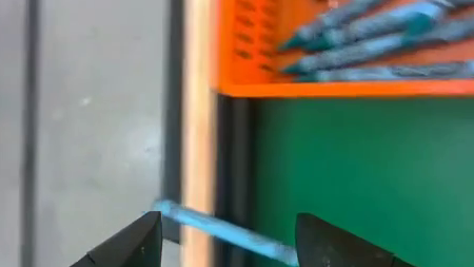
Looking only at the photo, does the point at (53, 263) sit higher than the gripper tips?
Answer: No.
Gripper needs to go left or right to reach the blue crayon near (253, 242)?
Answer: Right.
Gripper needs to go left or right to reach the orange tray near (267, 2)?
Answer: Right.
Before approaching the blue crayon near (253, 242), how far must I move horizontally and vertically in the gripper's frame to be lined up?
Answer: Right: 16mm / down: 36mm.
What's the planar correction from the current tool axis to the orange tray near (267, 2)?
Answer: Right: 23mm / up: 74mm.
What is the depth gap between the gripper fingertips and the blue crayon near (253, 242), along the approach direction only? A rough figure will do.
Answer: 48mm.
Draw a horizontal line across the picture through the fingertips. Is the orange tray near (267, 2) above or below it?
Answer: Above.
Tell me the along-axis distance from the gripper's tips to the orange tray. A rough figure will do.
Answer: 87mm.
